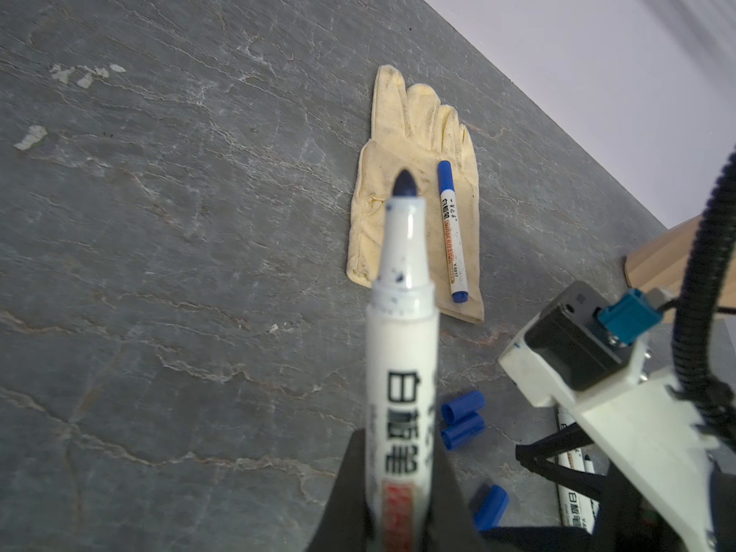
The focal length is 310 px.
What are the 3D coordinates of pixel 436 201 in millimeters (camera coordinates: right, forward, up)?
(67, 297, 68)

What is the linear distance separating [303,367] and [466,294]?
143mm

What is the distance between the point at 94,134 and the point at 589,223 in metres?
0.553

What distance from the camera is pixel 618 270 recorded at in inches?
17.10

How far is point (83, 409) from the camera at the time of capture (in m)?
0.151

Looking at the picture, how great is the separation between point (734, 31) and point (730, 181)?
585 millimetres

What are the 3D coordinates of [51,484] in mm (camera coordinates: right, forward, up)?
(-131, 140, -81)

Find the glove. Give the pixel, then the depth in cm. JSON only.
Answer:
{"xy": [399, 124], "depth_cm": 30.7}

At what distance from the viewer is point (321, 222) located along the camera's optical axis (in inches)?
9.46

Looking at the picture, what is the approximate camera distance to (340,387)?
0.203 m

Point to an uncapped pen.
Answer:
(401,335)

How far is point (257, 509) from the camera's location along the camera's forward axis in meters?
0.165

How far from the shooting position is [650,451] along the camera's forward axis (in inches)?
4.50

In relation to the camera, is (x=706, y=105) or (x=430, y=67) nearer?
(x=430, y=67)

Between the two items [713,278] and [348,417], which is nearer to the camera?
[713,278]

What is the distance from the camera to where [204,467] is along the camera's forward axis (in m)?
0.162

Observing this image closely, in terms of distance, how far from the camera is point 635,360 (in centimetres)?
11.3

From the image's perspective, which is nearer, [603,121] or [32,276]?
[32,276]

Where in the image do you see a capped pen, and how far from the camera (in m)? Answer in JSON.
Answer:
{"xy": [451, 233], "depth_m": 0.274}

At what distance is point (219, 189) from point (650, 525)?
0.273 metres
